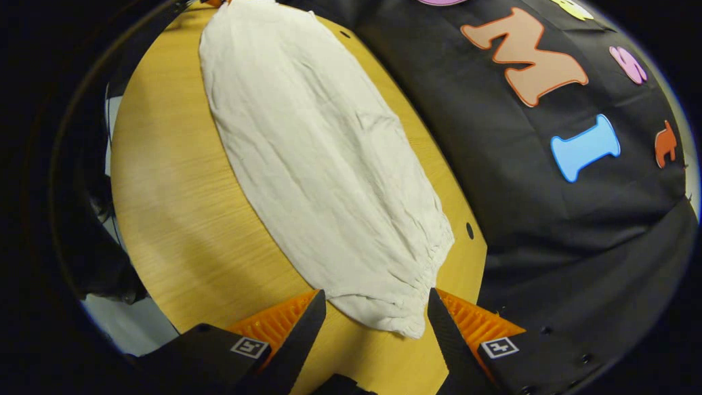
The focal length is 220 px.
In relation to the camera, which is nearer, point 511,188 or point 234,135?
point 234,135

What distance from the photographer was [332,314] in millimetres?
172

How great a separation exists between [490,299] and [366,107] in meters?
0.930

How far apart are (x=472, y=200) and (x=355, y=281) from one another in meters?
0.650

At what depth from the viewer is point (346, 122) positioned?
27.0cm

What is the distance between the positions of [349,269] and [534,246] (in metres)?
0.787

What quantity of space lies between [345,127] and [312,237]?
0.545 feet

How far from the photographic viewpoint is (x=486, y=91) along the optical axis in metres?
0.505

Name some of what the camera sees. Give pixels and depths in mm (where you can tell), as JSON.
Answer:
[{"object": "trousers", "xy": [323, 154], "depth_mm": 229}, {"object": "table", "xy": [181, 209]}]

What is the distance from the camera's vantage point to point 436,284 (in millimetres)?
317

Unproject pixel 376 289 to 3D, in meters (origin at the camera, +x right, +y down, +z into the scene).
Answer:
(0.024, 0.109, 0.207)

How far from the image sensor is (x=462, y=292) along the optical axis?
37.8cm

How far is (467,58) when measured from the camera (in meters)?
0.487

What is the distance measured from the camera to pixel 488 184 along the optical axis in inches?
23.84

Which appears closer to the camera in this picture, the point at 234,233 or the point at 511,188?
the point at 234,233

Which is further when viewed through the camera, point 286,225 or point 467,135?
point 467,135

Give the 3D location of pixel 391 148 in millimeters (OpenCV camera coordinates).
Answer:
(73, -103, 385)

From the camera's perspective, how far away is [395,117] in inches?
18.59
